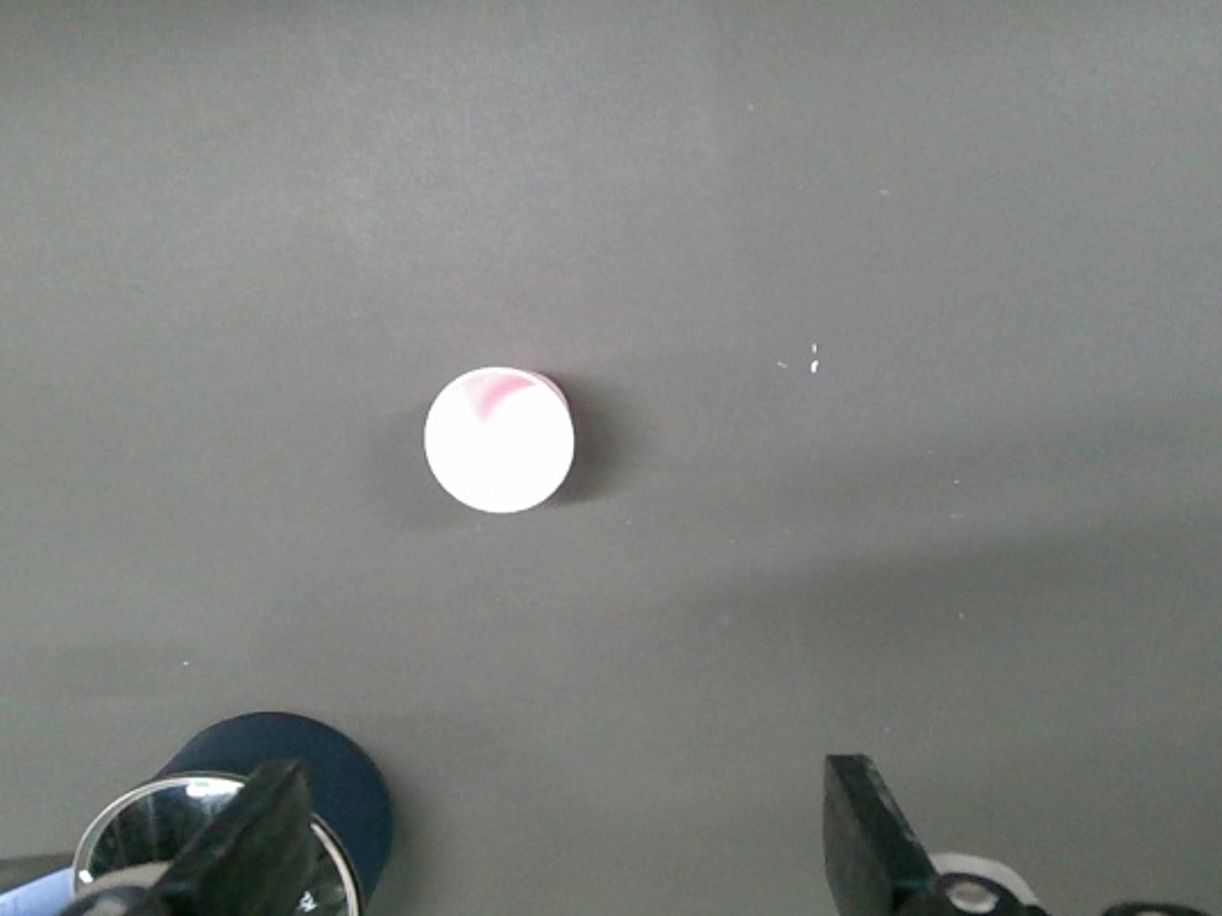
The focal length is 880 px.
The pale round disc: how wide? roughly 3.0 inches
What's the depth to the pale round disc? roughly 19.4 inches
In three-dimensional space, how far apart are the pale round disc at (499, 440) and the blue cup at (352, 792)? roughly 9.7 inches
